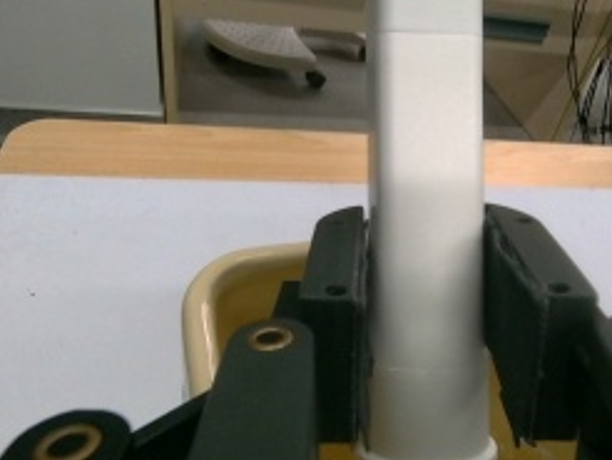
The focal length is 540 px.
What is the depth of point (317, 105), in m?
1.67
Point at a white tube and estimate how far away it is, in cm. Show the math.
Pixel: (424, 438)
Opposite edges: (371, 223), (481, 223)
Apparent span = 481 - 371 = 110 px
Real span: about 1.9 cm
Distance from the camera = focal length * real span / apparent span = 540 * 1.9 / 110 = 9.3 cm
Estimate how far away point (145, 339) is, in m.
0.23
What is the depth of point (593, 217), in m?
0.38
